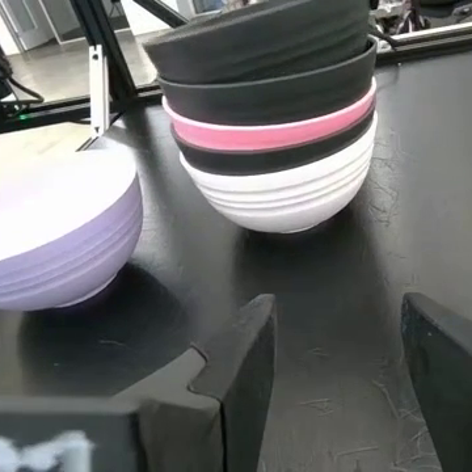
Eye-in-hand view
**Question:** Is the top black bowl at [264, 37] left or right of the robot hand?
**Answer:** Left.

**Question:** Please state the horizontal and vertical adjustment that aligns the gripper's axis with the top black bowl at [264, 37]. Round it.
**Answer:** Left: 0.03 meters / up: 0.08 meters.

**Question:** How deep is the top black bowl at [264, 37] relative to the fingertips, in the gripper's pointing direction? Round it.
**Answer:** 0.15 meters.

